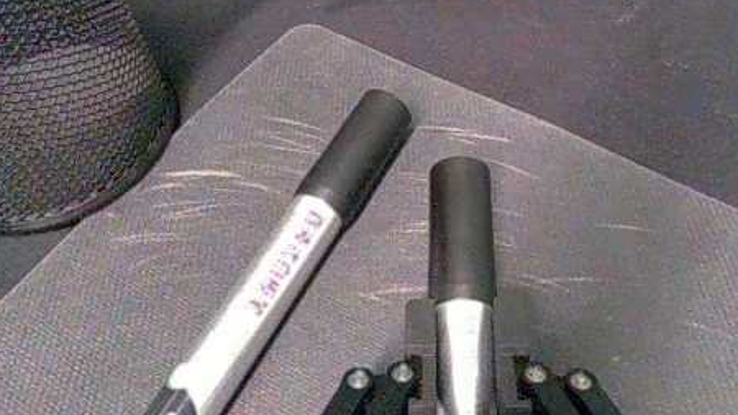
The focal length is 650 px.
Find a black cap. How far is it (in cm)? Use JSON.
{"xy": [356, 158], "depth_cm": 20.3}
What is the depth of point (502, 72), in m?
0.250
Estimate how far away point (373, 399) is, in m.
0.133
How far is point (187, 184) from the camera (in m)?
0.216
